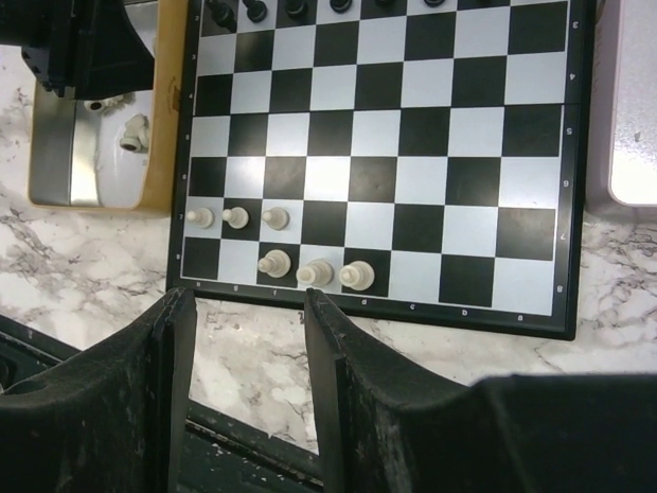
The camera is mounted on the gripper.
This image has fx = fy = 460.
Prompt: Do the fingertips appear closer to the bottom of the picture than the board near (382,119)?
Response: yes

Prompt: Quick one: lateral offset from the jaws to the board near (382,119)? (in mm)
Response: right: 85

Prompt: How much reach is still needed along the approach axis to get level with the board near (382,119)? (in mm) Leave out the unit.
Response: 181

